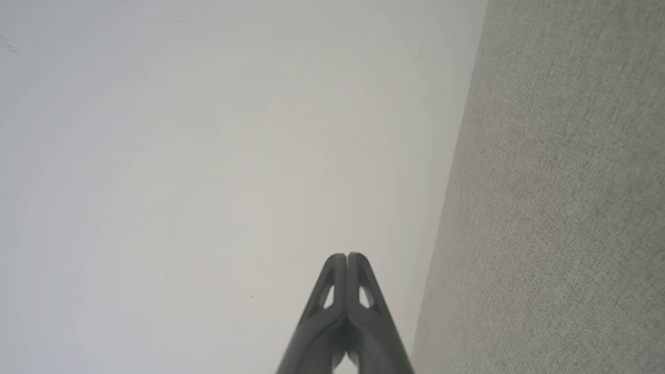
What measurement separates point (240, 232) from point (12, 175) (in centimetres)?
34.5

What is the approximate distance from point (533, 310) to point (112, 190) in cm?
57.0

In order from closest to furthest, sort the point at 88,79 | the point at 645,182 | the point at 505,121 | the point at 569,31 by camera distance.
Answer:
the point at 645,182, the point at 569,31, the point at 505,121, the point at 88,79

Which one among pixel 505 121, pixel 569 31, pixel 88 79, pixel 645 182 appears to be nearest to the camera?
pixel 645 182

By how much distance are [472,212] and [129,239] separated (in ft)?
1.731

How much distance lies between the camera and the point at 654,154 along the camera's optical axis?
0.129m

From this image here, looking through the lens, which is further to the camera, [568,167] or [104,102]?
[104,102]

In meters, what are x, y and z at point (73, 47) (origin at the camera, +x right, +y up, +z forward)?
(-0.337, 0.183, 0.453)

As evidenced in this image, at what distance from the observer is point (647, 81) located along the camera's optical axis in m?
0.133

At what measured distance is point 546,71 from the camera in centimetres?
20.4

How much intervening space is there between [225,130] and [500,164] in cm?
39.3

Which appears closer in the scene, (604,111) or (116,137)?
(604,111)

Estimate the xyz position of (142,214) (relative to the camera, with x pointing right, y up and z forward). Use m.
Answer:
(-0.302, -0.045, 0.549)

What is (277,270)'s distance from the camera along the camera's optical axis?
0.603m

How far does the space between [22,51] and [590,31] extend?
0.610 m

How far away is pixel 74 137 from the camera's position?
49.6cm

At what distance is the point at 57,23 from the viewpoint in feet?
1.448

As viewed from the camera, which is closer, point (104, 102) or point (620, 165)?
point (620, 165)

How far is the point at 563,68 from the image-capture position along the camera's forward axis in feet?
0.614

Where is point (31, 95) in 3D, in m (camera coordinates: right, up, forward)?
(-0.410, 0.125, 0.468)

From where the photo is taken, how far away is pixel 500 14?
0.907ft

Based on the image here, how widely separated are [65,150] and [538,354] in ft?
2.017

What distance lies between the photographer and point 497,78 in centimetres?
27.5
